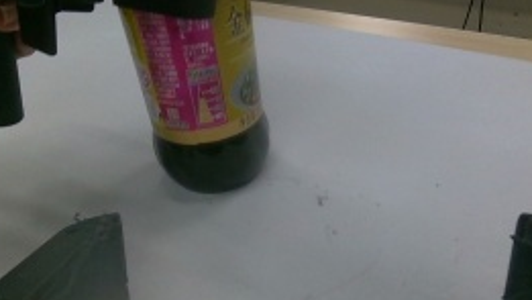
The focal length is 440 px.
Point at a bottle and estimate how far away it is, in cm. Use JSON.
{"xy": [192, 54], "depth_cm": 19.2}
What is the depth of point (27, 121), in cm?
33.1
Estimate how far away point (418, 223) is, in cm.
21.4
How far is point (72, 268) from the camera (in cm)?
7.3
